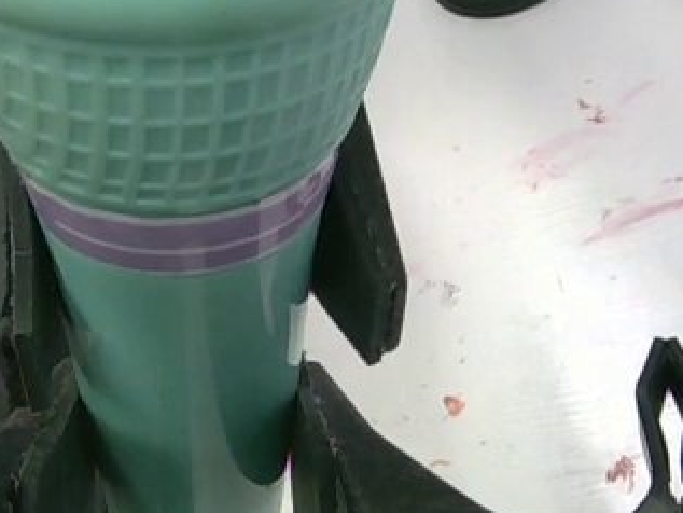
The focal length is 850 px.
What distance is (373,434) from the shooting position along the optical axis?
10.6 cm

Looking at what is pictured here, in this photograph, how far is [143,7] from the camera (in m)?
0.062

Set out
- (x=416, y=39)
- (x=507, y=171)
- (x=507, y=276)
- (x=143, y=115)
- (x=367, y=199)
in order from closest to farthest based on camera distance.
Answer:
1. (x=143, y=115)
2. (x=367, y=199)
3. (x=507, y=276)
4. (x=507, y=171)
5. (x=416, y=39)

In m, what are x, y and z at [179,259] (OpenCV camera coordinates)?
(-0.017, 0.000, 0.088)

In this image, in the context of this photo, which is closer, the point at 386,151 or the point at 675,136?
the point at 675,136

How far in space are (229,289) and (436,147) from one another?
506 mm

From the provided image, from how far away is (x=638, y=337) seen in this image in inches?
18.75

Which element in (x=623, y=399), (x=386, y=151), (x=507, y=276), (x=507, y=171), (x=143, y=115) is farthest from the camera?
(x=386, y=151)

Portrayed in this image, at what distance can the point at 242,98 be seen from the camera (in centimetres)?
7.2

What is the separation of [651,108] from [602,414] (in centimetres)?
20.4

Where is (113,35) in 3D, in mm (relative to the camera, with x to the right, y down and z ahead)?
(-18, -17, 63)

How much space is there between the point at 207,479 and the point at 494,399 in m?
0.375

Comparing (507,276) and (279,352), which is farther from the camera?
(507,276)

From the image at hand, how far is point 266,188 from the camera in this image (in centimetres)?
8.4

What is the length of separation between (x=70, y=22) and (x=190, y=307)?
4.0 centimetres

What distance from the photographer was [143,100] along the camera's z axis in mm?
69

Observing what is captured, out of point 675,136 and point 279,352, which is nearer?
point 279,352

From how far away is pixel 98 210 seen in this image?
82mm

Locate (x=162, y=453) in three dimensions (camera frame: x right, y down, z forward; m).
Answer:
(-0.025, 0.028, 0.118)

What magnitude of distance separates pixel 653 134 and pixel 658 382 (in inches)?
13.70

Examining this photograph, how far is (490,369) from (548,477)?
0.226 ft

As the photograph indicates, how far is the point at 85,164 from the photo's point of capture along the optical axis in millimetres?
76

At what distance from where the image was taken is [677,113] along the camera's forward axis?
544mm
